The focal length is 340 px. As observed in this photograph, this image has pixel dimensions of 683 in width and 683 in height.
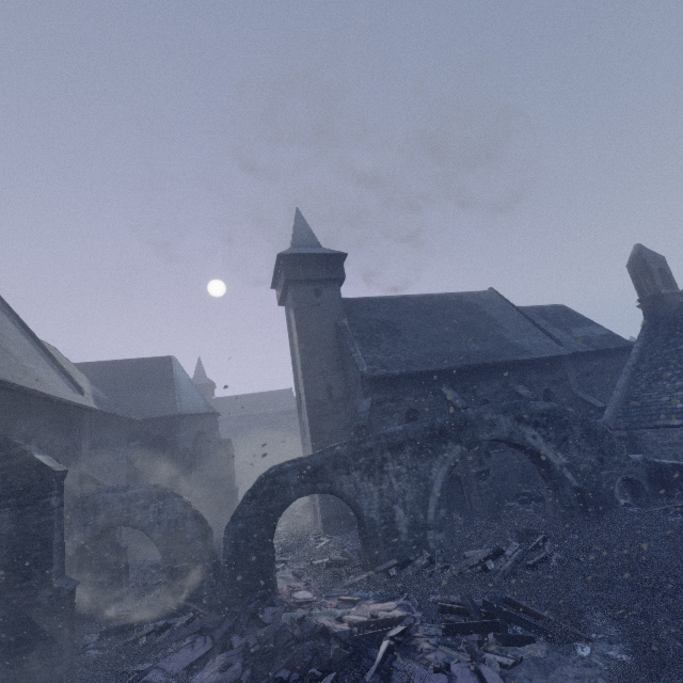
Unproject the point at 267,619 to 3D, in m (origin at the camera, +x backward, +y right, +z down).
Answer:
(-8.71, -1.89, 7.09)

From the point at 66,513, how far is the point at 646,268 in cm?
3050

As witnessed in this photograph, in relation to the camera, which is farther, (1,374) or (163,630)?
(163,630)

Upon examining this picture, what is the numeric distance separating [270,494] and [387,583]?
447cm

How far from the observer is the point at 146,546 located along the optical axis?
17.7 m

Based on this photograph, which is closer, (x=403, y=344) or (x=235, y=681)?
(x=235, y=681)

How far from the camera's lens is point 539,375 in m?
19.7

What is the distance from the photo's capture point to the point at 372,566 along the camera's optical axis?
10961mm

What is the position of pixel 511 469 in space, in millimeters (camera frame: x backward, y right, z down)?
(-17484, 8715, 6529)

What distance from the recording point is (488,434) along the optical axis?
42.4 ft

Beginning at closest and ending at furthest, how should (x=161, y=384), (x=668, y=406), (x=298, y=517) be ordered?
(x=668, y=406) < (x=298, y=517) < (x=161, y=384)

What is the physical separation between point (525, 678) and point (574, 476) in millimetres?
9067

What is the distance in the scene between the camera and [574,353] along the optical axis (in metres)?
21.3

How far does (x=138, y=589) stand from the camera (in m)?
12.5

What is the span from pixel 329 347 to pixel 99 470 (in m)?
12.1

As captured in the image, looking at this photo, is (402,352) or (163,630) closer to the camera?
(163,630)

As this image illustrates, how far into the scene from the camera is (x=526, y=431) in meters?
13.2

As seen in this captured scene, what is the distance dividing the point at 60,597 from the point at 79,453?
5.60 metres

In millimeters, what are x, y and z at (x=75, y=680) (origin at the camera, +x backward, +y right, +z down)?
(-7754, -6046, 7693)

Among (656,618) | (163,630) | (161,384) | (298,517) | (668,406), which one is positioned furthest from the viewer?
(161,384)

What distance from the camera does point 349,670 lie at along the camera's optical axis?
6.32 metres

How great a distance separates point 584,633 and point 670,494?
33.5 ft

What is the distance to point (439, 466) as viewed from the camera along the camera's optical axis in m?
12.3
